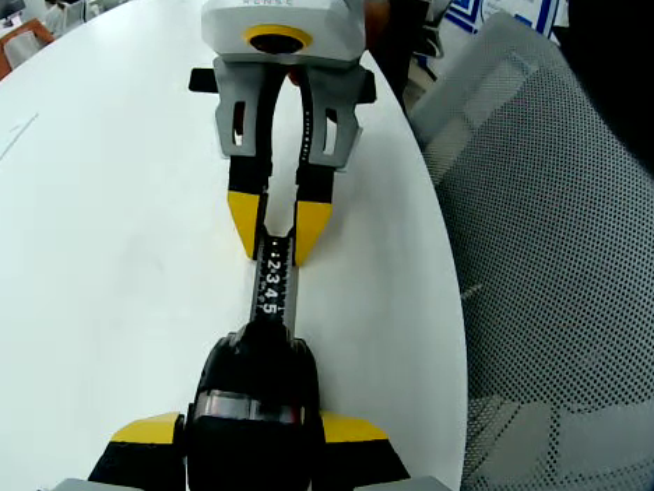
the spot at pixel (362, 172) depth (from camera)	270 millimetres.
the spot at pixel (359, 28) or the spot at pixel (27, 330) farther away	The spot at pixel (27, 330).
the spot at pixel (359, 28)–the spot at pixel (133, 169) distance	239 millimetres.
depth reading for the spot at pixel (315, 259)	211 millimetres.
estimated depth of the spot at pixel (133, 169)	233 millimetres.
